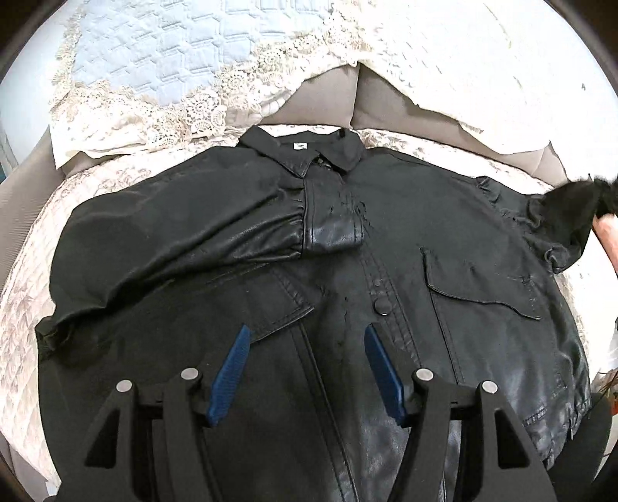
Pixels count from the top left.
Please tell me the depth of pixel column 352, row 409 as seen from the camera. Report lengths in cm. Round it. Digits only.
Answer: 13
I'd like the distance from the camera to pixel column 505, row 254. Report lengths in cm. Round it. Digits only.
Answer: 24
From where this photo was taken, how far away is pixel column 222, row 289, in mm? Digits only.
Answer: 182
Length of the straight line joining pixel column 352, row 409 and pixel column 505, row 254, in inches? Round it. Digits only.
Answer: 11
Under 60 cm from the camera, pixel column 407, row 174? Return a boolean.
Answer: true
